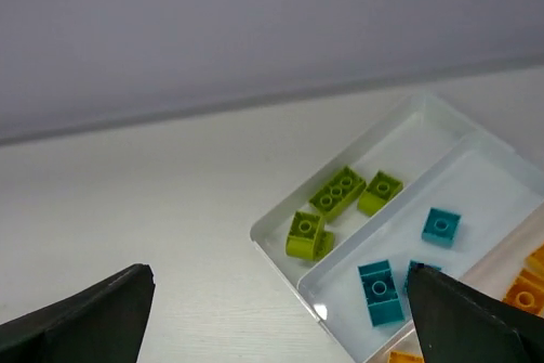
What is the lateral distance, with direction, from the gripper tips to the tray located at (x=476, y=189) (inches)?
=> right: 8.4
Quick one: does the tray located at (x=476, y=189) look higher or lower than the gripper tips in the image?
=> higher
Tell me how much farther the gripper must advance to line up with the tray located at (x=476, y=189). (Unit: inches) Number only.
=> 9.5
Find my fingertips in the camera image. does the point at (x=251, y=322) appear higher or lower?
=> lower
